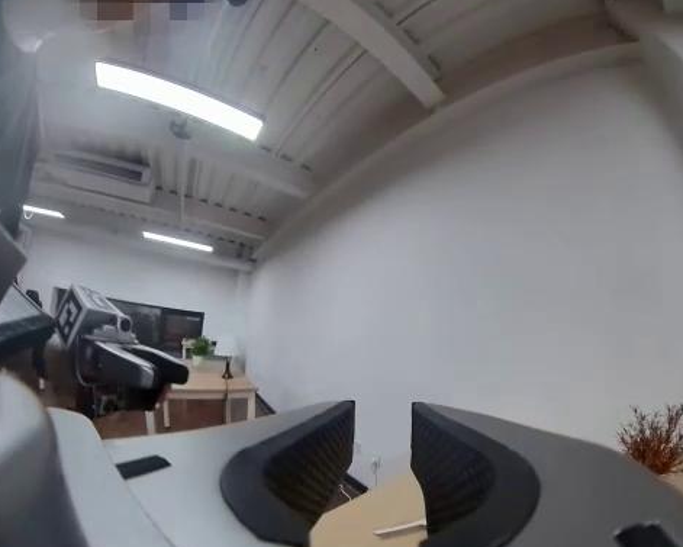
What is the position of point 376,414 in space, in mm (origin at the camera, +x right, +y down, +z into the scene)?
(197, 915, 1250)

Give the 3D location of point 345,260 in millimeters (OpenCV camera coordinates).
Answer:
(35, -110, 1850)

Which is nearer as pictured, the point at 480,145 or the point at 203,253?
the point at 480,145

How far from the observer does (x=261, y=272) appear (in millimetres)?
3713

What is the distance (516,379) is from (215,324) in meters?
4.792

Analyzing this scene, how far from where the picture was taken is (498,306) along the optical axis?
2.722 feet

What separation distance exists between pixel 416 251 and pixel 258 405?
9.472ft

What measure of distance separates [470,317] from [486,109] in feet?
4.412

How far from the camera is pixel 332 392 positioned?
163.8 cm

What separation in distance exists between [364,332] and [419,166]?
1255mm

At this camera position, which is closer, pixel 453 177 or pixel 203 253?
pixel 453 177

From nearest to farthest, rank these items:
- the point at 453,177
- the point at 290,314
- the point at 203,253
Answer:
the point at 453,177
the point at 290,314
the point at 203,253

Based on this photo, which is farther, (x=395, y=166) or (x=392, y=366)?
(x=395, y=166)

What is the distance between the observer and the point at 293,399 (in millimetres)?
2108

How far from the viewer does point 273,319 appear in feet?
9.418

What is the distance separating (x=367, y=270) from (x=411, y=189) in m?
0.663

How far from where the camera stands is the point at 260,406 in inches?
104.44

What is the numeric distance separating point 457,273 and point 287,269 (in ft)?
7.176

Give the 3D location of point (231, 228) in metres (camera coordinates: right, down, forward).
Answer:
(-1.728, -0.701, 3.343)

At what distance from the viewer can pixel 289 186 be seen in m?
2.288

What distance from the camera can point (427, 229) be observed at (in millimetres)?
1252

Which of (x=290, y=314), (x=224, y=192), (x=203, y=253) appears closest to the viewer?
(x=290, y=314)

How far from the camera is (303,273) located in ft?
7.952
